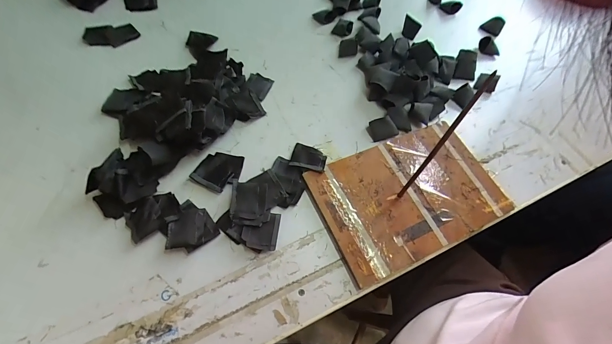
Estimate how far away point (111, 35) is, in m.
0.549
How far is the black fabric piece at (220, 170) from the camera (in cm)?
44.2
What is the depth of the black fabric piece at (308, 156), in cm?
46.2
